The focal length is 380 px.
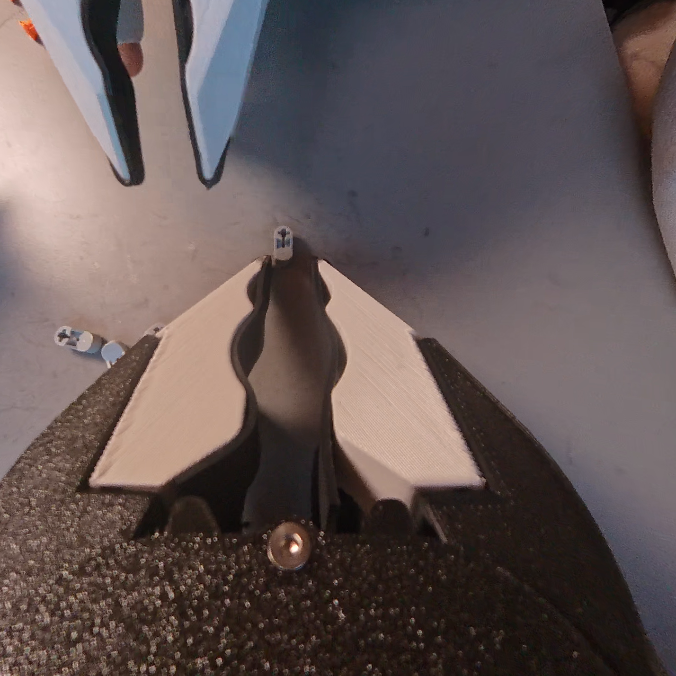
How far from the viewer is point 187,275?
146mm

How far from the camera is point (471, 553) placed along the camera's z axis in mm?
61

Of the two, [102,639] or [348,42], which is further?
[348,42]

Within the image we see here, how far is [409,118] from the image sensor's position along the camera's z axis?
169mm

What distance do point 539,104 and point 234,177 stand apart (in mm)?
144

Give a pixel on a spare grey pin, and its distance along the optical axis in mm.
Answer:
(78, 340), 133 mm

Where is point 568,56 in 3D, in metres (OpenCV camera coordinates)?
(0.108, -0.136, 0.183)

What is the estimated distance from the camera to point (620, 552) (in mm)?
155

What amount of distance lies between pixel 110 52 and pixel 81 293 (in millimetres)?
87

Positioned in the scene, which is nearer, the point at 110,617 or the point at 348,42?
the point at 110,617

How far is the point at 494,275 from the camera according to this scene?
16.4cm

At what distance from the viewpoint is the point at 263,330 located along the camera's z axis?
13.4 centimetres

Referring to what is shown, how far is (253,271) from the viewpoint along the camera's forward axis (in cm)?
12.1

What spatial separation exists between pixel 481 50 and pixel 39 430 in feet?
0.822

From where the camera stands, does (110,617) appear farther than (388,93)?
No

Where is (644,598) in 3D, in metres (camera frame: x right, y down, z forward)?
(0.103, 0.087, 0.154)

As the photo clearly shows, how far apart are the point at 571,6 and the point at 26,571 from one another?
0.940 ft

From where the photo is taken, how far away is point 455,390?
8.7 cm

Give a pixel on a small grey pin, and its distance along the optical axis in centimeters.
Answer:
(282, 243), 15.0 centimeters
